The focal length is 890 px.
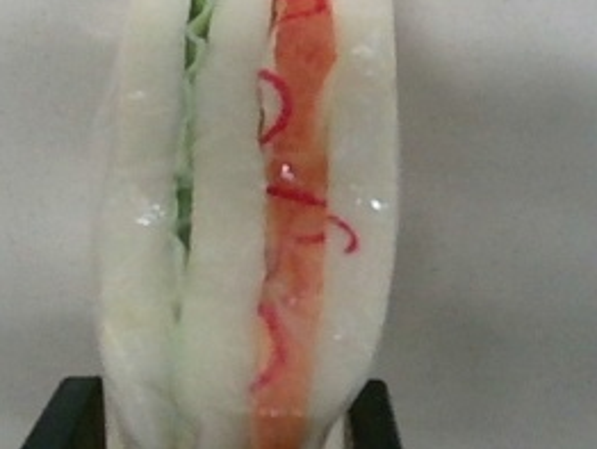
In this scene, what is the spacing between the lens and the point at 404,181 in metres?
0.21

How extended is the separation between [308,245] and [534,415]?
12.4cm

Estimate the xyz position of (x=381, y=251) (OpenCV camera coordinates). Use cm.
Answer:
(1.3, 0.4, 13.9)

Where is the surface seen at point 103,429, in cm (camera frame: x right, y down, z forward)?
(-3.5, 3.6, 16.1)

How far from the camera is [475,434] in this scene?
0.24 metres

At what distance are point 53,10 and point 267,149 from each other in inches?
3.38

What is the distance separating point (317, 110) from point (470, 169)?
80 mm

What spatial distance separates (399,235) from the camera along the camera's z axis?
21.8 cm

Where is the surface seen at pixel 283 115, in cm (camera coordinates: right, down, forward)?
(-0.2, -1.8, 14.2)

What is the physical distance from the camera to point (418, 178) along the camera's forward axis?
0.698ft

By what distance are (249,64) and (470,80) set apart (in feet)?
0.25

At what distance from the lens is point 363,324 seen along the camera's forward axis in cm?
13.8

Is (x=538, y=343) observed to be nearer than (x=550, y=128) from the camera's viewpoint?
No

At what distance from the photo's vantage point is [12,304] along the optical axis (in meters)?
0.23

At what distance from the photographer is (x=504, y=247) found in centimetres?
21.9

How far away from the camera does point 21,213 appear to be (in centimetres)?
21.6

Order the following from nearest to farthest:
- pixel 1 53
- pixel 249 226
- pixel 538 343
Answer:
pixel 249 226 → pixel 1 53 → pixel 538 343

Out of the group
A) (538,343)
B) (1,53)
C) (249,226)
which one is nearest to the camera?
(249,226)

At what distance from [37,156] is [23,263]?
28 mm

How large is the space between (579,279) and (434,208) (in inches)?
1.63

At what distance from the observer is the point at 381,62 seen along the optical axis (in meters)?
0.14

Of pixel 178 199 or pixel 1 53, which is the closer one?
pixel 178 199

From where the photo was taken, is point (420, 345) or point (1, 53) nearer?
point (1, 53)
